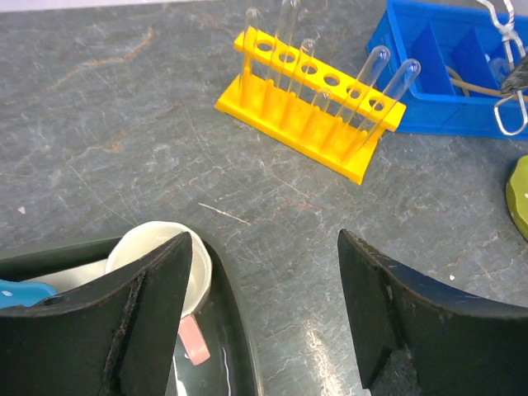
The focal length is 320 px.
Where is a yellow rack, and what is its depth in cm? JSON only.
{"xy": [319, 135], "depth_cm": 45.9}
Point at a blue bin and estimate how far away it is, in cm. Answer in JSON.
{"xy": [442, 36], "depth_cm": 56.0}
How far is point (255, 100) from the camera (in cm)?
46.8
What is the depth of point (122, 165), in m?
0.410
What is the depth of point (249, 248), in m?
0.395
